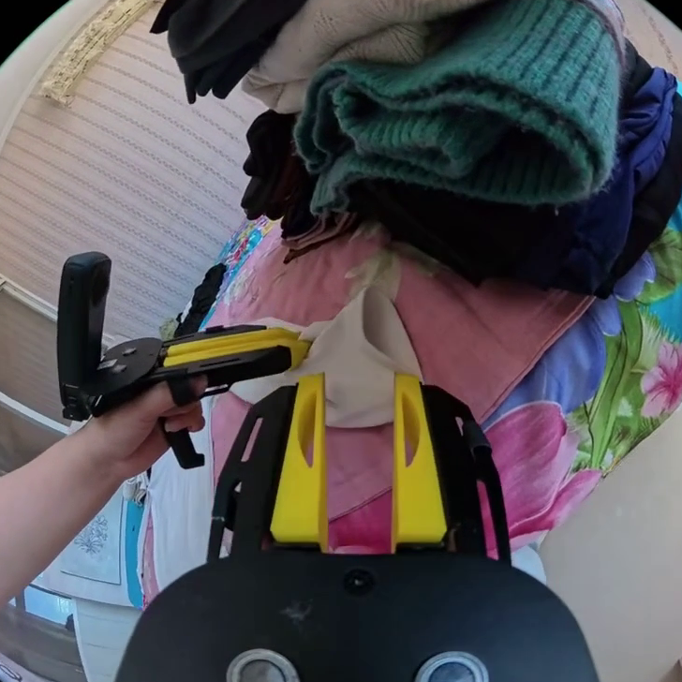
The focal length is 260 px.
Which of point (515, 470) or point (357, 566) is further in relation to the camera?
point (515, 470)

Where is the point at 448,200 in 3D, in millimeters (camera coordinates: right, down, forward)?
(56, -77, 125)

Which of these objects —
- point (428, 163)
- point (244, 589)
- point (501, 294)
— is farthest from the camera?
point (501, 294)

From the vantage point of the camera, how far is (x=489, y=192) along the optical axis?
0.106 metres

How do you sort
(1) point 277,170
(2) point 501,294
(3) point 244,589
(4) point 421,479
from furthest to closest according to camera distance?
1. (1) point 277,170
2. (2) point 501,294
3. (4) point 421,479
4. (3) point 244,589

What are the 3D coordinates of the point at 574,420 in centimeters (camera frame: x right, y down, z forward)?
(14.8, 4.5, 12.0)

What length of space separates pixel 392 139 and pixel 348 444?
0.213 meters

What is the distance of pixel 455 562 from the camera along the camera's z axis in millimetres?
39

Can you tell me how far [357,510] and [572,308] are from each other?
0.209m

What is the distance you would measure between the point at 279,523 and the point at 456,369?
150mm

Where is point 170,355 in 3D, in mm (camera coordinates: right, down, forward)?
(-134, 8, 183)

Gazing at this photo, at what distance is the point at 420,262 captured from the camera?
22.9cm

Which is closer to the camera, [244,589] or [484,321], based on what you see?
[244,589]

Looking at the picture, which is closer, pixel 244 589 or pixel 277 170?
pixel 244 589

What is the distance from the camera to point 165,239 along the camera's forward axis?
1.611 m

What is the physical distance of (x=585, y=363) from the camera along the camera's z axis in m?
0.117

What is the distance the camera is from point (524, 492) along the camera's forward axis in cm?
12.4

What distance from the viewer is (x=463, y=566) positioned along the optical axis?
37mm

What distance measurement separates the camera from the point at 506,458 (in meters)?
0.133

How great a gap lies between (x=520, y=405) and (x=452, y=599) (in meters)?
0.137

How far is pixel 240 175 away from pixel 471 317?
193.3cm

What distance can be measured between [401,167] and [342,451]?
0.210 m

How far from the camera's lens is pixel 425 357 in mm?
189
